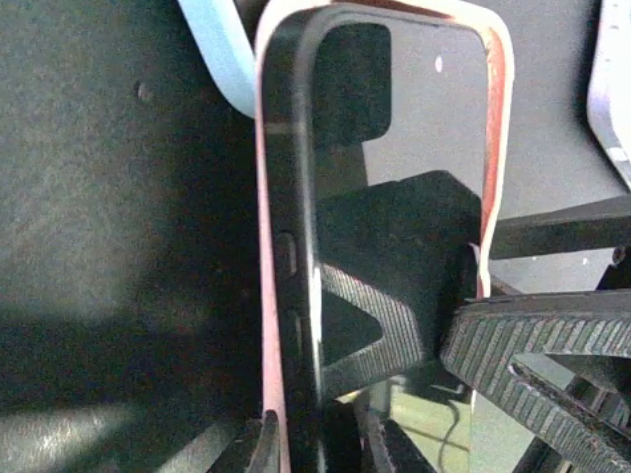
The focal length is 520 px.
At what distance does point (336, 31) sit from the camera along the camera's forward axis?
81mm

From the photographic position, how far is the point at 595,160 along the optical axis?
27.8 cm

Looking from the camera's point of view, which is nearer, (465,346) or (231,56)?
(231,56)

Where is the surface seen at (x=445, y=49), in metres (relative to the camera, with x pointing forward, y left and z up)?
(0.107, -0.026, 0.038)

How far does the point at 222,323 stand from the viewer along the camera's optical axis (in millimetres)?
103

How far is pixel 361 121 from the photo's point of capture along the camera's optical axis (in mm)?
90

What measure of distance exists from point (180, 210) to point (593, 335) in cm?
8.5

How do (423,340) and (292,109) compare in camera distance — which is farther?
(423,340)

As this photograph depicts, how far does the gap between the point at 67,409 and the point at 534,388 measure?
9.4 cm

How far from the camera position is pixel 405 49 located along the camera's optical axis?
0.096m

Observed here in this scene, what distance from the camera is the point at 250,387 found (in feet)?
0.359

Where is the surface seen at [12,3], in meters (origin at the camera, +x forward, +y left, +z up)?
(0.073, 0.041, 0.032)

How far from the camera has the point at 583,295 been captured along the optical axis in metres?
0.111

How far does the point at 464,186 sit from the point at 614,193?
0.237m

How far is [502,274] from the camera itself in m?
0.202

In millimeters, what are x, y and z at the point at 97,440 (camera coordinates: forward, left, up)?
(85, 36, -34)

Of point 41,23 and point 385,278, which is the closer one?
point 41,23

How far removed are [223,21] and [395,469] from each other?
0.074m

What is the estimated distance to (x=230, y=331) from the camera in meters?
0.104

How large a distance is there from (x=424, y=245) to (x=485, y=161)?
3.3 cm
